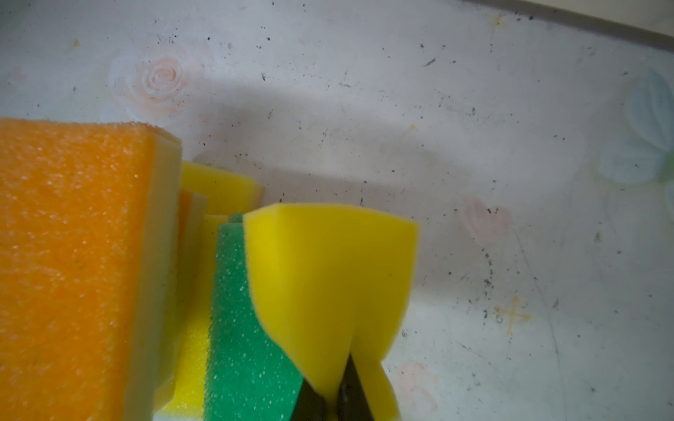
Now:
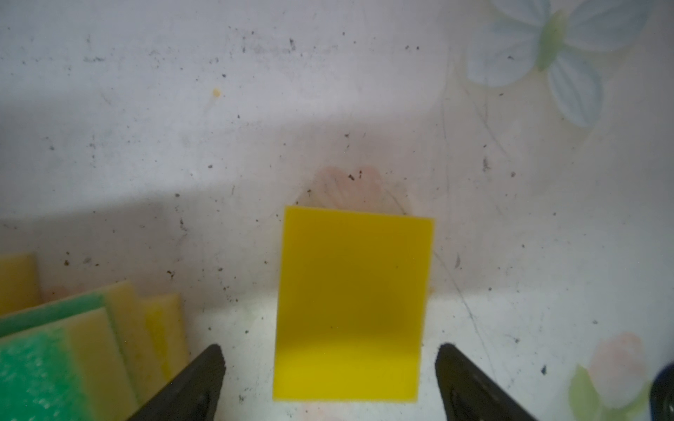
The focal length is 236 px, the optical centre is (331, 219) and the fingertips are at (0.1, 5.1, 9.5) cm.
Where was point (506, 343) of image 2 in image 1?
[582, 388]
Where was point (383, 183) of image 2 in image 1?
[512, 223]
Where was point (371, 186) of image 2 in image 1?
[502, 222]
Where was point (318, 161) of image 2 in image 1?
[468, 192]
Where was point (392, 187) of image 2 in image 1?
[518, 228]
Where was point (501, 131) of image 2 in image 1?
[616, 216]
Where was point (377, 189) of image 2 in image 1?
[506, 226]
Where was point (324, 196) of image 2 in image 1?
[465, 217]
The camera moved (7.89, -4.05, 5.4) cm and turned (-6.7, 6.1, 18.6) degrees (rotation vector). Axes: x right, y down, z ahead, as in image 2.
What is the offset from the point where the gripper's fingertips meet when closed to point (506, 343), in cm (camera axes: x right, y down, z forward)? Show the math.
In image 1: (582, 388)
Lens distortion: small
With the camera's turn undone = (582, 388) rotated by (6.7, -6.1, -18.6) degrees = (553, 266)
Parallax in y = 266 - 343 = -77 px
Pixels from centre = 266 - 219 = 47 px
Depth = (focal length * move down - pixels from centre * move ahead) / parallax = (236 * (-4.05) - 47 * 5.4) / (-77) = (-955.8 - 253.8) / (-77) = -1209.6 / (-77) = 15.7 cm
Right of the camera ≈ 11.7 cm
Down from the camera ≈ 7.7 cm
From the fingertips = (right, down, depth) - fingertips = (11.7, 7.7, 15.7) - (0.1, 5.1, 9.5) = (11.6, 2.6, 6.2) cm
Would closing now pinch that exact spot? no
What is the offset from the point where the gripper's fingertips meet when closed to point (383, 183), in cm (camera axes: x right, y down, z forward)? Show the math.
In image 1: (512, 223)
Lens distortion: small
With the camera's turn undone = (512, 223) rotated by (6.7, -6.1, -18.6) degrees = (466, 145)
Parallax in x = 466 - 383 = 83 px
Pixels from centre = 466 - 331 = 135 px
Depth = (focal length * move right - pixels from centre * move ahead) / parallax = (236 * 7.89 - 135 * 5.4) / 83 = (1862.04 - 729) / 83 = 1133.04 / 83 = 13.7 cm
Right of the camera ≈ 3.0 cm
Down from the camera ≈ -1.9 cm
From the fingertips = (right, down, depth) - fingertips = (3.0, -1.9, 13.7) - (0.1, 5.1, 9.5) = (2.9, -7.0, 4.2) cm
Would closing now pinch that exact spot? no
